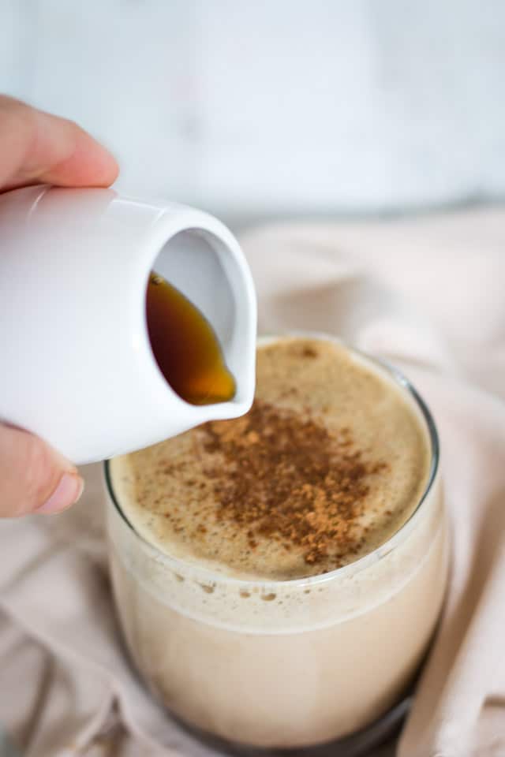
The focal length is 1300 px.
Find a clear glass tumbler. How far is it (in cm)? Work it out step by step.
Pixel: (285, 626)
Opposite edges: (136, 661), (443, 591)
Apparent size = √((443 − 136)² + (661 − 591)²) = 315 px
Real size ≈ 7.8 cm
Depth = focal length × real size / apparent size = 1300 × 7.8 / 315 = 32.2 cm
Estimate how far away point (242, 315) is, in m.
0.303
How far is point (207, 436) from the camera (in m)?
0.348
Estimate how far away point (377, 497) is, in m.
0.326
